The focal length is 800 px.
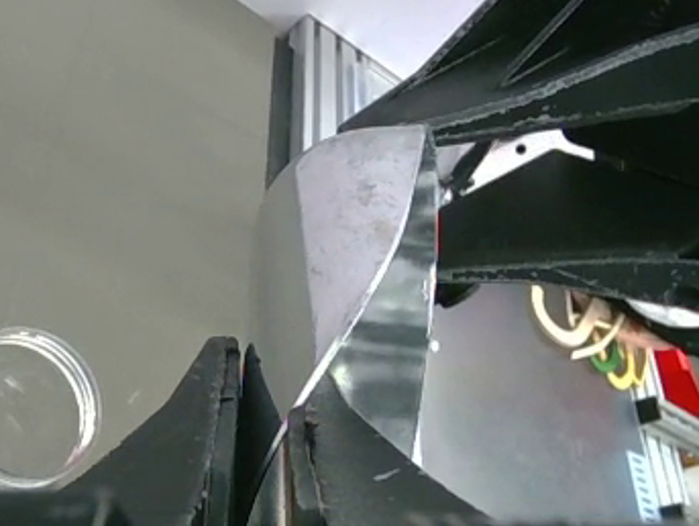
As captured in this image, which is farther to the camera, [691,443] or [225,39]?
[691,443]

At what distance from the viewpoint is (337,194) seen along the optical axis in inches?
5.96

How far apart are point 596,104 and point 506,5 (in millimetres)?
45

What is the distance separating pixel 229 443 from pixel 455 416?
0.629m

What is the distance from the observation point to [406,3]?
814 millimetres

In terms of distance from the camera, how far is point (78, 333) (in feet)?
1.543

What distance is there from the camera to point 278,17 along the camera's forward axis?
0.799 meters

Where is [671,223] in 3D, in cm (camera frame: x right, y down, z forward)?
(8.0, -1.0, 21.0)

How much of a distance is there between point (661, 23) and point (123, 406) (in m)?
0.380

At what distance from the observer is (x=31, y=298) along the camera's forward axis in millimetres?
456

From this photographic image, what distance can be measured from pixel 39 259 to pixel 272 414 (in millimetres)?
408

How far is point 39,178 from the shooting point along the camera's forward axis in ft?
1.632

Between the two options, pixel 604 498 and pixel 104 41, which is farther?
pixel 604 498

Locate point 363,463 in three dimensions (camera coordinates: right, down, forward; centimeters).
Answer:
(0.1, 2.2, 8.8)

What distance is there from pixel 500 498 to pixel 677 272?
53.8 cm

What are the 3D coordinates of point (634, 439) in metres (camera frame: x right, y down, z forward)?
(0.316, 0.197, 0.930)

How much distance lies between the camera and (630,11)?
190mm

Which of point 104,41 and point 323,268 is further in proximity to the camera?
point 104,41

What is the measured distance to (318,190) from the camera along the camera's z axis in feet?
0.500

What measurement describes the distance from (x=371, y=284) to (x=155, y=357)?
0.395 m

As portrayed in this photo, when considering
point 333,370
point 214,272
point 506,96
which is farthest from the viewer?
point 214,272

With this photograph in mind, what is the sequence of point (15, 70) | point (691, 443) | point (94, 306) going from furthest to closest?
point (691, 443), point (15, 70), point (94, 306)

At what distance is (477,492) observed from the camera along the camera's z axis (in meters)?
0.682
